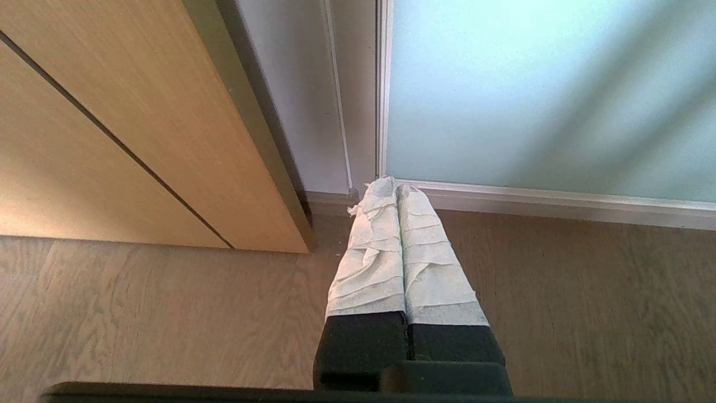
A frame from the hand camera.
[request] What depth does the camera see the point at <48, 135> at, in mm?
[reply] 371 millimeters
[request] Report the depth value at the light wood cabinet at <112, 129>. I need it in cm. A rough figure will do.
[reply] 35 centimeters
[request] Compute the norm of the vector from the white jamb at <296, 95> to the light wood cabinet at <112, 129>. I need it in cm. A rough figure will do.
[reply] 20 centimeters
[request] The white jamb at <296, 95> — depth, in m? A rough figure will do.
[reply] 0.46 meters
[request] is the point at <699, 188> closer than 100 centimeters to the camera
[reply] yes
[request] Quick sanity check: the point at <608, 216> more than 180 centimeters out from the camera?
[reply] no
